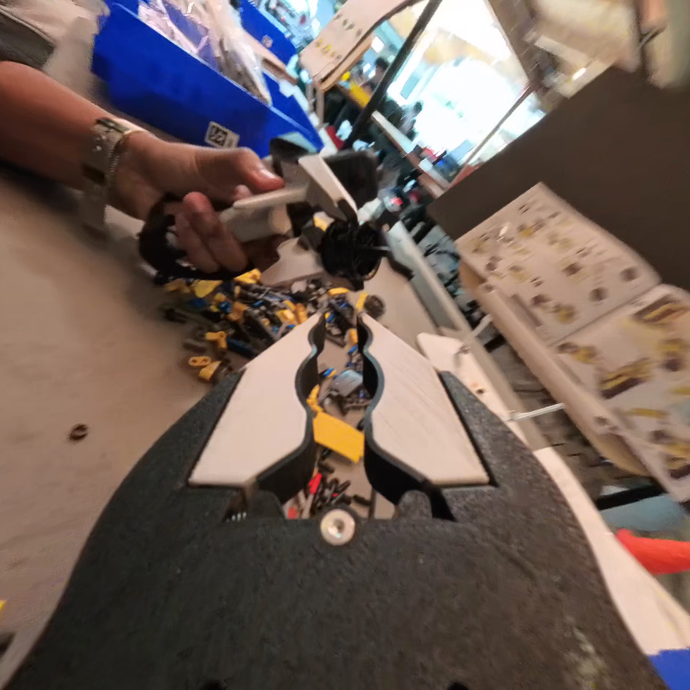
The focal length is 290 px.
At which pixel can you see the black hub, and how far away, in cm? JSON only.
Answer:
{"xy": [349, 250], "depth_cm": 14.2}

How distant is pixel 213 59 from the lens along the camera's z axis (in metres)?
0.443

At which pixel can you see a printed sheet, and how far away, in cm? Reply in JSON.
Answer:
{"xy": [560, 284], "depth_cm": 34.3}

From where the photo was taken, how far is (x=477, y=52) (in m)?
4.894

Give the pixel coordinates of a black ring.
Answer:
[78,432]

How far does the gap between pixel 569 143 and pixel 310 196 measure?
0.417 m

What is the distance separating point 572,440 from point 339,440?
361.8 centimetres

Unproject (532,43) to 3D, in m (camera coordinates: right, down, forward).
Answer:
(3.088, -4.974, 4.779)

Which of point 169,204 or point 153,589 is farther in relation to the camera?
point 169,204

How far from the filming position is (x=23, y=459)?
14.2 centimetres

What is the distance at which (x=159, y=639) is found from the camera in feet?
0.131

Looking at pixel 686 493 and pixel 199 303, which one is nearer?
pixel 199 303

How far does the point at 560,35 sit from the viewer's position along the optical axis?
444.0 centimetres

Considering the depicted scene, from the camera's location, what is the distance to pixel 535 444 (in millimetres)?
521

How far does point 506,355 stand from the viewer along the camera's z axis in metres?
3.370

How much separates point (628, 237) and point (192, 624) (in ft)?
1.558

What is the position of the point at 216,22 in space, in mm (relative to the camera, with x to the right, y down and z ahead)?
(-167, -419, 376)

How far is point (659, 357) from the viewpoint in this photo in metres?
0.294

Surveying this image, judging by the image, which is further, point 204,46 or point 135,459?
point 204,46

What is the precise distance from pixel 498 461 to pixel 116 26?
1.694 ft
